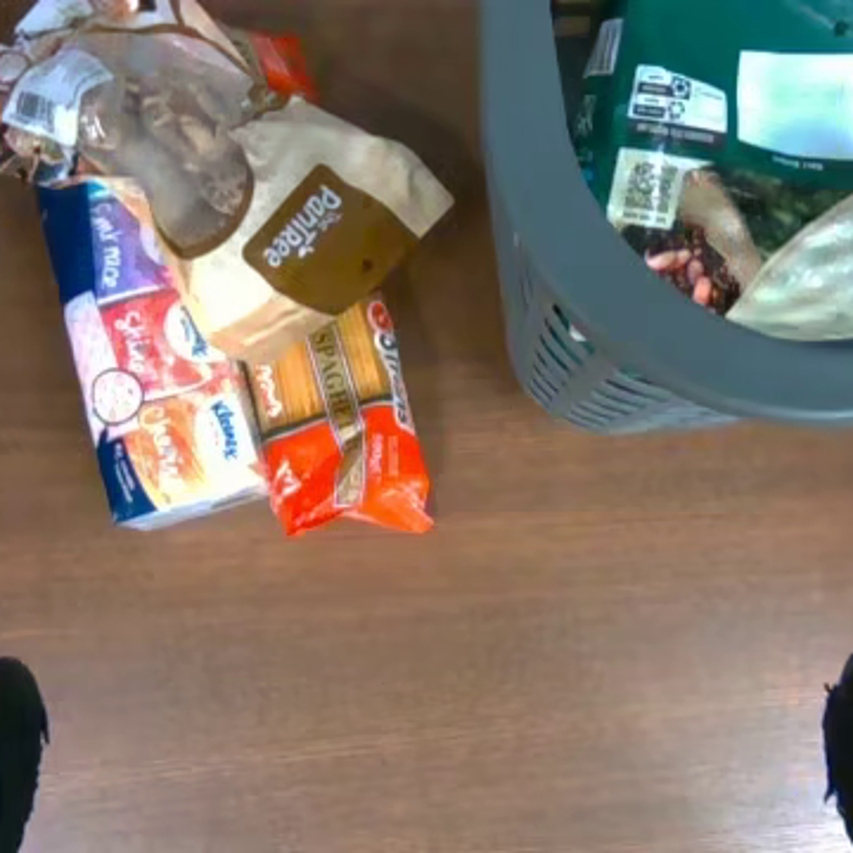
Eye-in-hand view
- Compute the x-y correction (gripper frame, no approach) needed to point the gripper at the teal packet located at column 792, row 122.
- 147 mm right / 45 mm up.
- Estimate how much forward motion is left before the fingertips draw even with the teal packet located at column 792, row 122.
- About 294 mm.
